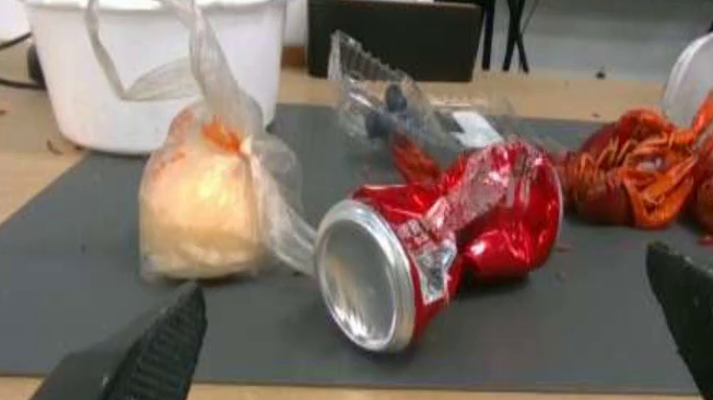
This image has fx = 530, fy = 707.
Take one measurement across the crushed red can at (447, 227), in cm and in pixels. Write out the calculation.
Physical span ≈ 13.5 cm
Edge pixels: (325, 301), (552, 165)
Span in the image = √((552 − 325)² + (301 − 165)²) = 265 px
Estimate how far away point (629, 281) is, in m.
0.309
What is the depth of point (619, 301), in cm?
29.1
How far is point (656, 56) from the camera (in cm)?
279.6
